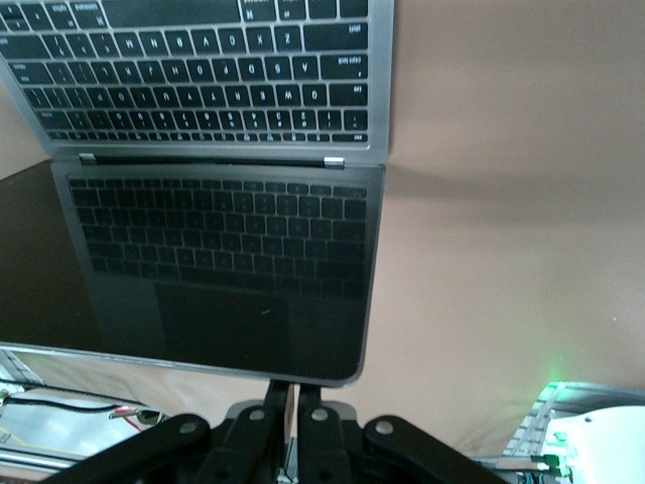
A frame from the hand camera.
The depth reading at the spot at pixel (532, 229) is 32.6 cm.
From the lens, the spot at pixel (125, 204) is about 26.4 cm away.
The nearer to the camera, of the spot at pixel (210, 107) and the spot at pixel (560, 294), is the spot at pixel (210, 107).
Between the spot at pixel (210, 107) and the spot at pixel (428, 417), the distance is 50.7 cm.
